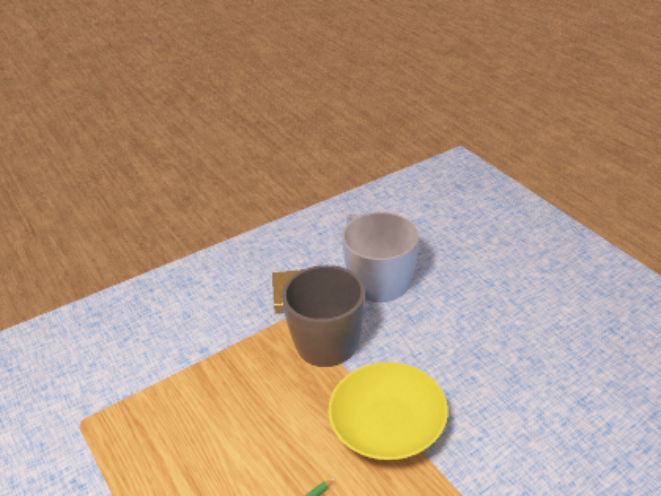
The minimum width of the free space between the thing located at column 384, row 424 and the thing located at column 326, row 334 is 3.1 cm.
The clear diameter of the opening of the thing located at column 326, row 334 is 8.4 cm.
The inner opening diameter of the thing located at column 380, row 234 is 8.9 cm.
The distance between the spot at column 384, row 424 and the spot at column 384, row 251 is 26.7 cm.
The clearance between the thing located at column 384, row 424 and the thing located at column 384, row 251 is 11.7 cm.
